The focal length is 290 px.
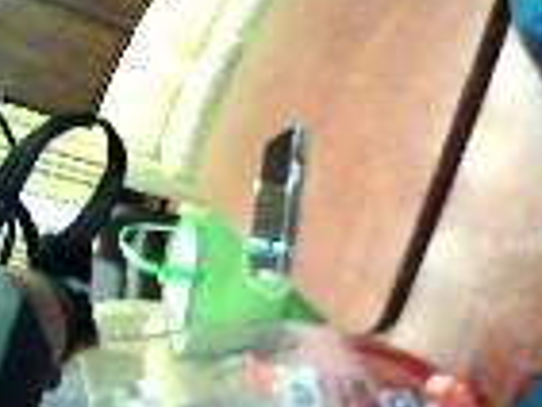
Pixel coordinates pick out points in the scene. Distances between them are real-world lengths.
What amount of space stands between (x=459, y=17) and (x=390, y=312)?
25.2 centimetres

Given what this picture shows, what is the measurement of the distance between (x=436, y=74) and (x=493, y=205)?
11.8 centimetres

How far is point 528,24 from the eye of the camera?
109 mm

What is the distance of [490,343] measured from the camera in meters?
0.131

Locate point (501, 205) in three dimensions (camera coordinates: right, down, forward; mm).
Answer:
(140, 1, 142)

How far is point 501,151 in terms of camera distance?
0.478 ft

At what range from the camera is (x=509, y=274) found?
5.13 inches

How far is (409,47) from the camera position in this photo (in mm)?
229

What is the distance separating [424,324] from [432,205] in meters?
0.089

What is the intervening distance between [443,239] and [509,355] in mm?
90

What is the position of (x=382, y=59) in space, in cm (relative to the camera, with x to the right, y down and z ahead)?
(10.7, -14.9, 26.2)

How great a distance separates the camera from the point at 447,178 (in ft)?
0.598

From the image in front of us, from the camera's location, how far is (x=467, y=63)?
168 mm

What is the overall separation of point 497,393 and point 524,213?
114mm

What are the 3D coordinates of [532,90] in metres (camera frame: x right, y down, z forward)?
(0.159, -0.075, 0.126)

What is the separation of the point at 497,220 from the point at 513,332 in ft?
0.230

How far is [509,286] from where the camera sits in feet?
0.422

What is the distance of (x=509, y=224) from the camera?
0.445ft
